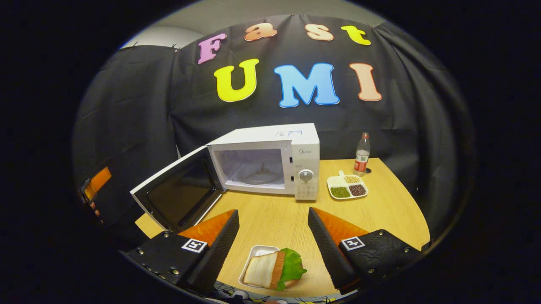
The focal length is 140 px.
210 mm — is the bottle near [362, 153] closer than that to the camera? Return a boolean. False
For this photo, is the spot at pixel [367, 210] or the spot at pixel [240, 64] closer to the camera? The spot at pixel [367, 210].
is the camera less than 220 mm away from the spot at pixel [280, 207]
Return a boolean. False
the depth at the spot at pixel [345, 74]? 549 mm.
